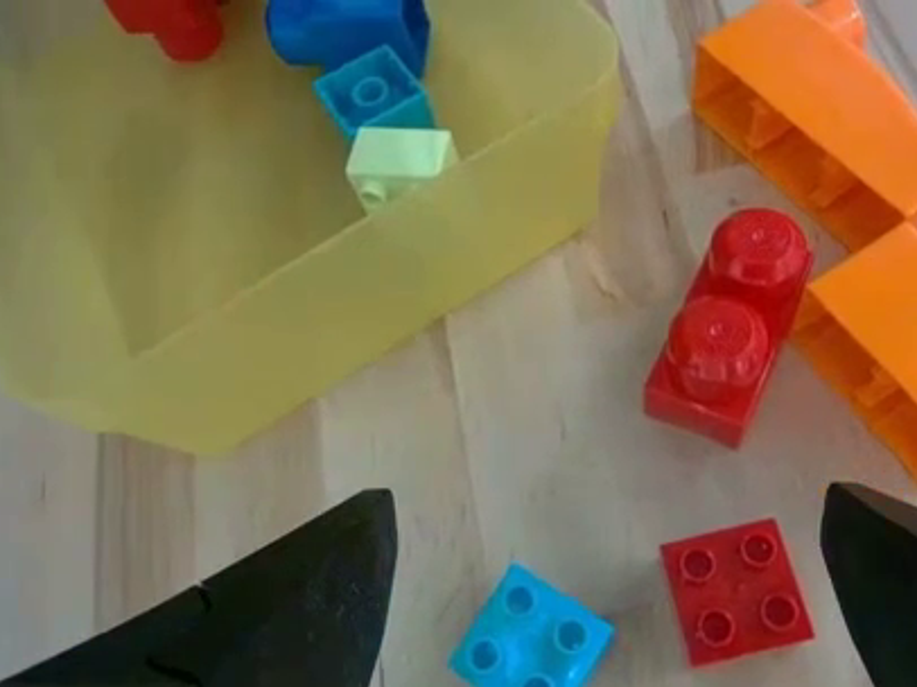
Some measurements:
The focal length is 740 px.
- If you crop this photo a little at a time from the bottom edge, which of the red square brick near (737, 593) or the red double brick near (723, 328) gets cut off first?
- The red square brick
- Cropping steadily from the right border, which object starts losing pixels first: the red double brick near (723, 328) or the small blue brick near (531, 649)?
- The red double brick
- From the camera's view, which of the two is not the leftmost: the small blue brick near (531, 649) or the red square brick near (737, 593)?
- The red square brick
